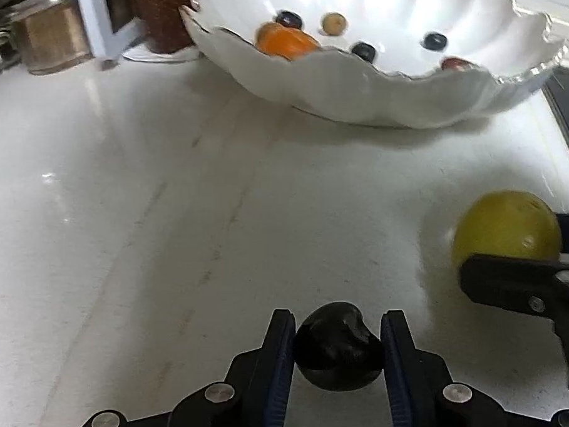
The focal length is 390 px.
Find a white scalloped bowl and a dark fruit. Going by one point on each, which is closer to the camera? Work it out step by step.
White scalloped bowl: pixel (392, 5), depth ≈ 34.6 cm
Dark fruit: pixel (336, 352), depth ≈ 11.0 cm
Depths: 11.0 < 34.6
Answer: dark fruit
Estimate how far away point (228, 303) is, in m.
0.157
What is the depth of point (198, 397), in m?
0.073
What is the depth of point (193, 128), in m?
0.238
